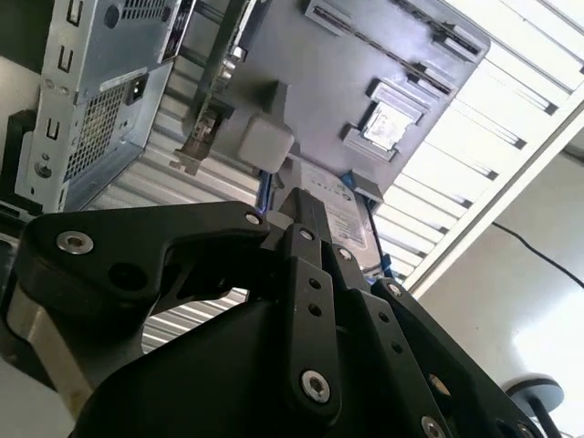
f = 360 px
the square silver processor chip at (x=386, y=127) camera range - 13 inches
